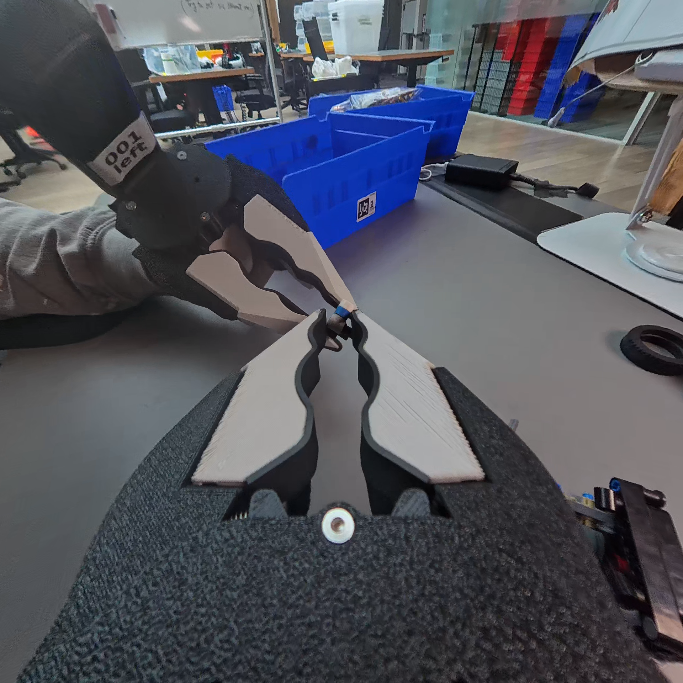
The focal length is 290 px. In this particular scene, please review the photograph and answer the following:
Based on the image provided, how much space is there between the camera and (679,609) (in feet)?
0.319

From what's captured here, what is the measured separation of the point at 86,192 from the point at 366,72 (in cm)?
290.0

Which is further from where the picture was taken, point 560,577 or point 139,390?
point 139,390

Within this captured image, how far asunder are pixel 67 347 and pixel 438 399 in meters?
0.351

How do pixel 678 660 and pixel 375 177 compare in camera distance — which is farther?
pixel 375 177

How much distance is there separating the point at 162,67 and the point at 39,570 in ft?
10.353

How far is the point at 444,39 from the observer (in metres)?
4.480

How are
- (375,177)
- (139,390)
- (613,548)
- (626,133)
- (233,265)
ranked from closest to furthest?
(613,548), (233,265), (139,390), (375,177), (626,133)

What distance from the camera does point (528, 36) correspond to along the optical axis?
3.520 metres

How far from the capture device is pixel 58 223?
0.251 m

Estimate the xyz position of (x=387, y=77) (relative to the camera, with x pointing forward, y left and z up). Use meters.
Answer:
(4.777, -0.774, 4.403)

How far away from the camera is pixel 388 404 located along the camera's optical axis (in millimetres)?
82

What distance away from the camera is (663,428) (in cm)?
18.9

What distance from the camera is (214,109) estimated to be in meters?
2.545

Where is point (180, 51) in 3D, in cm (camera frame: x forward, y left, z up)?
(208.0, 116.8, 210.3)

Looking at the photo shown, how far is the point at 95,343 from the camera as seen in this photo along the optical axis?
27.8 centimetres

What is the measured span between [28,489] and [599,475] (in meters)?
0.358
